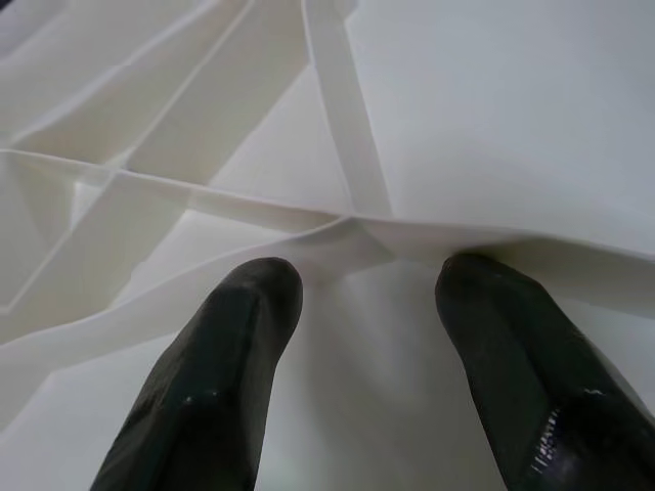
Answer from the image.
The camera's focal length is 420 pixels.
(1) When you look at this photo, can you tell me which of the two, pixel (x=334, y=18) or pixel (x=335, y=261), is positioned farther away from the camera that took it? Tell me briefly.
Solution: pixel (x=334, y=18)
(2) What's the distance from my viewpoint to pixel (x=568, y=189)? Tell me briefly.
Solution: About 9.6 cm.
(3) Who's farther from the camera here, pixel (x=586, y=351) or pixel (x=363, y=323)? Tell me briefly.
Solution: I'd go with pixel (x=363, y=323).
